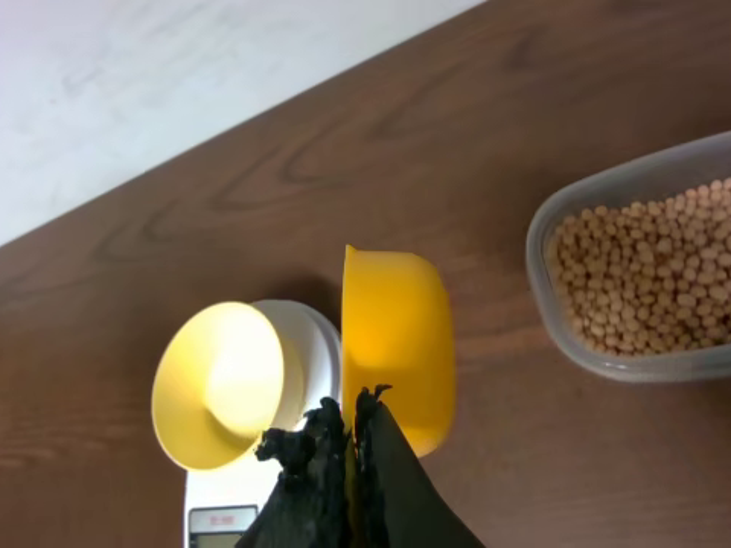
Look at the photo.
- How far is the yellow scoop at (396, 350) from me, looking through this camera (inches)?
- 4.2 inches.
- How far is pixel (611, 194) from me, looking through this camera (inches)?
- 11.8 inches.
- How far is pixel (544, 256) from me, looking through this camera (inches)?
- 11.7 inches.
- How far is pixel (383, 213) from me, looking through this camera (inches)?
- 17.5 inches.
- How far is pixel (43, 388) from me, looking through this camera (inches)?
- 22.2 inches.
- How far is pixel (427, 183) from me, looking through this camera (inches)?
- 17.2 inches.
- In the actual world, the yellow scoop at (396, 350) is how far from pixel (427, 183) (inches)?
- roughly 13.6 inches
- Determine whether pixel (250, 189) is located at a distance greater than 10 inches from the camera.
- yes
